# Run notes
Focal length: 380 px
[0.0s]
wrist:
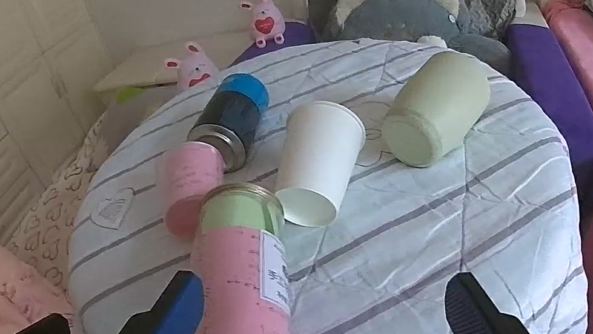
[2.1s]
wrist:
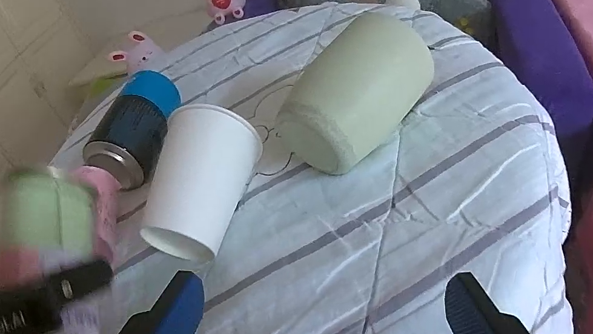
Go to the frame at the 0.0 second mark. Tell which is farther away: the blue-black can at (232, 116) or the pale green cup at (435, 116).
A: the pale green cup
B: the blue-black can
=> B: the blue-black can
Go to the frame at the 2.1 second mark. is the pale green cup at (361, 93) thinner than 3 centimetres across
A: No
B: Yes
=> A: No
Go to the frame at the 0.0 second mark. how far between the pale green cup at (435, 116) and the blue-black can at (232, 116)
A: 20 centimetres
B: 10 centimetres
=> A: 20 centimetres
